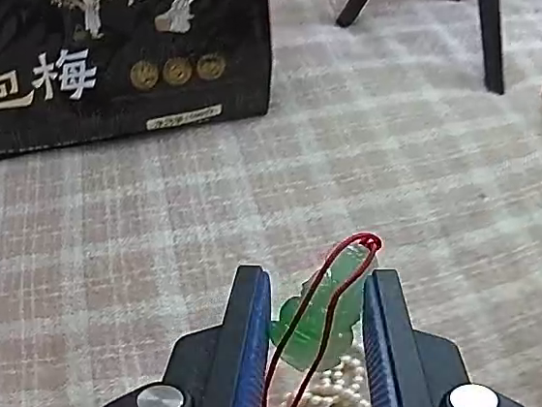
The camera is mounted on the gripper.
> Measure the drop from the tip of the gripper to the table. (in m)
0.135 m.
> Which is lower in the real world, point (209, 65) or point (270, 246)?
Point (270, 246).
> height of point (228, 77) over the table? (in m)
0.035 m.
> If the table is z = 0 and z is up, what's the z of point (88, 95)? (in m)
0.033 m.
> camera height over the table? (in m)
0.249 m.
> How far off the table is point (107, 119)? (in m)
0.017 m.
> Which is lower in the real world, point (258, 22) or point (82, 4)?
Point (258, 22).
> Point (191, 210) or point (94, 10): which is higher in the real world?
Point (94, 10).
